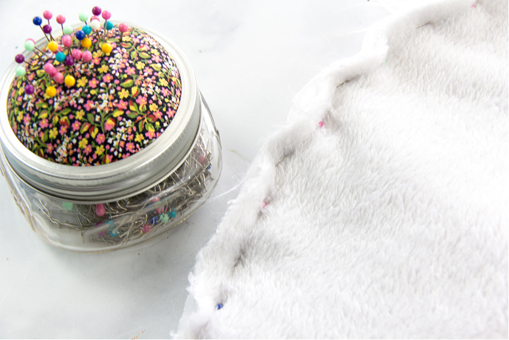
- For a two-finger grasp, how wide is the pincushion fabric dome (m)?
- 0.070 m
